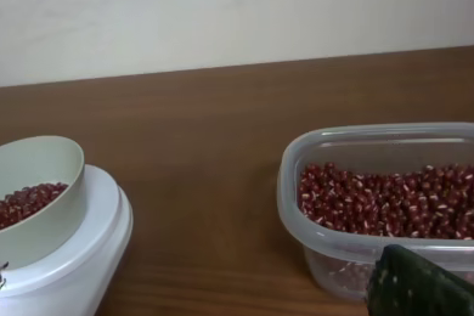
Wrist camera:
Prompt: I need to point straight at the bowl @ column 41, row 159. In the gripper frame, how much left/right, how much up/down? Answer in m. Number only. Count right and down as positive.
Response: -0.132, 0.109

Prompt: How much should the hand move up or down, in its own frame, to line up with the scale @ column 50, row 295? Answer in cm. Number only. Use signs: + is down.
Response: 15.9

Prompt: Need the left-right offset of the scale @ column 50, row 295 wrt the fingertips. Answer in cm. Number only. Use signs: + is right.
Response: -9.8

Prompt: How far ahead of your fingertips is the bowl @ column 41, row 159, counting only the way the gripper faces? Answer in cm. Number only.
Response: 23.1

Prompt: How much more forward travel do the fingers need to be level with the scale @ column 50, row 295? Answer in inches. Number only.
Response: 5.0

